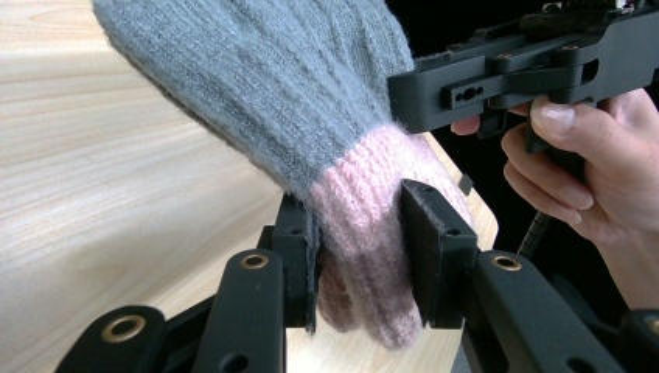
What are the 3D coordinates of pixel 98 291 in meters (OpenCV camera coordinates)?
(-0.125, 0.057, 0.181)

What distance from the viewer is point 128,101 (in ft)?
0.808

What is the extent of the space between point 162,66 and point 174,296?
0.505 feet

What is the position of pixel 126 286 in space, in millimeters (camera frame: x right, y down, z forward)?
(-115, 57, 190)

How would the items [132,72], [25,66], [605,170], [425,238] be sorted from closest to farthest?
[425,238], [605,170], [25,66], [132,72]

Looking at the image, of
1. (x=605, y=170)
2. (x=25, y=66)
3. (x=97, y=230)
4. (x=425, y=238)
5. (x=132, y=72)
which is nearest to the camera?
(x=425, y=238)

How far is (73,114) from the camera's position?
0.219 meters

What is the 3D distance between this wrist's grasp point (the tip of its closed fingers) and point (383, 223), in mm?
23

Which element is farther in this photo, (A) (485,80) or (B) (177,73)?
(A) (485,80)

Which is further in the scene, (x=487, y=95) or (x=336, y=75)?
(x=487, y=95)

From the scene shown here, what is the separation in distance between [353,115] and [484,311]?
0.063 metres

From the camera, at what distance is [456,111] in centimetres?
13.5

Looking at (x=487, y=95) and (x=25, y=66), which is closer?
(x=487, y=95)

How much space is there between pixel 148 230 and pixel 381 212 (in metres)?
0.177

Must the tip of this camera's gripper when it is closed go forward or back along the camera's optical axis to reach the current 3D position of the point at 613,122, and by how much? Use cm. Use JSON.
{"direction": "forward", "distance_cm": 3.4}

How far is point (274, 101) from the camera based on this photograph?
0.085 m

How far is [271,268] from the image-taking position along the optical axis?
67mm

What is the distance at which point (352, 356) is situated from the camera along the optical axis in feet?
0.834

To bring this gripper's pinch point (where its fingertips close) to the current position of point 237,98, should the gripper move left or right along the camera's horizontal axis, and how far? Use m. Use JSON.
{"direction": "left", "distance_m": 0.034}

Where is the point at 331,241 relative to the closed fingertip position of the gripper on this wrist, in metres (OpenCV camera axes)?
(-0.009, 0.007, -0.026)

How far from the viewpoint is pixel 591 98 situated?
13.8 cm

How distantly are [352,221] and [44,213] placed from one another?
0.189 m

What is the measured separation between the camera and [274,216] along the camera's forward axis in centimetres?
27.5

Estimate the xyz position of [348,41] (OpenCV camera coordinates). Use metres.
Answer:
(0.006, -0.047, 0.110)

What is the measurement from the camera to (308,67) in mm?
98

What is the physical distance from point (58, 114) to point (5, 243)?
8.7 centimetres

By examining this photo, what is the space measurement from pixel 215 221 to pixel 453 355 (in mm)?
252
